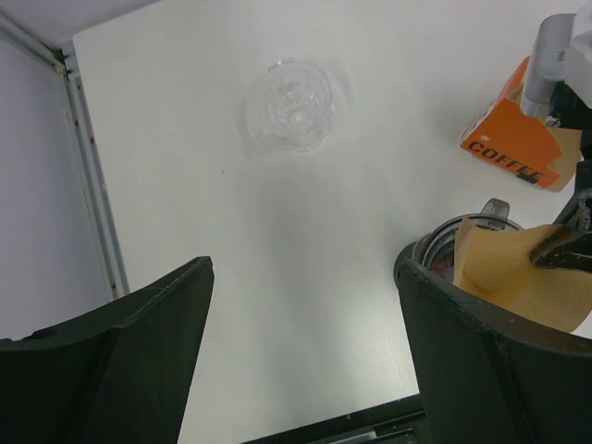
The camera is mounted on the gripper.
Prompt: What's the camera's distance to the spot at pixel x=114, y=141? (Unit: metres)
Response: 0.582 m, roughly.

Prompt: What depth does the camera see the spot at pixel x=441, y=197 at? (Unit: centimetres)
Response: About 50.4 cm from the camera.

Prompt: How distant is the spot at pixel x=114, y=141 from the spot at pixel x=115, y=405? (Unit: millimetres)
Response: Around 596 mm.

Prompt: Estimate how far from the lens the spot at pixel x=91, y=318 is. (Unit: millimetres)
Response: Roughly 85 mm from the viewpoint.

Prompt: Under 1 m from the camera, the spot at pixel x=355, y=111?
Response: Yes.

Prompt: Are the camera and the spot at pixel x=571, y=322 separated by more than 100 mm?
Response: Yes.

